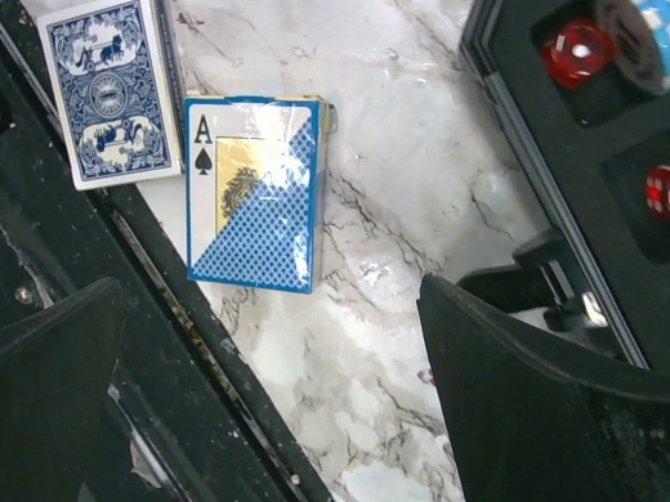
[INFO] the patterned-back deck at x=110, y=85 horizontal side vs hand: left
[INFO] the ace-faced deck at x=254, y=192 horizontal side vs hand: left
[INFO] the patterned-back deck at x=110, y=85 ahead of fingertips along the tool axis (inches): 5
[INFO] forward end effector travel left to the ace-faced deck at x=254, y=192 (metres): 0.08
